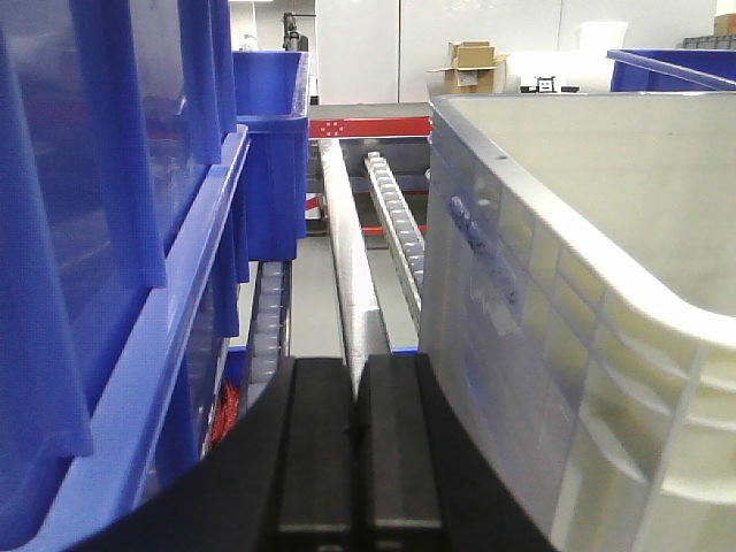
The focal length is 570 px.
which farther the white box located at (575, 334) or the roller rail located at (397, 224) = the roller rail
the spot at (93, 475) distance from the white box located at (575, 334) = 0.152 metres
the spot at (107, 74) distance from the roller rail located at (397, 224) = 0.594 metres
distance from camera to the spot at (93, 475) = 0.170 metres
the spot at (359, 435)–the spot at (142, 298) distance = 0.188 metres
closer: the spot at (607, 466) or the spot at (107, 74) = the spot at (607, 466)
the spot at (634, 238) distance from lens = 0.447 metres
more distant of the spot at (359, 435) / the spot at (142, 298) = the spot at (142, 298)
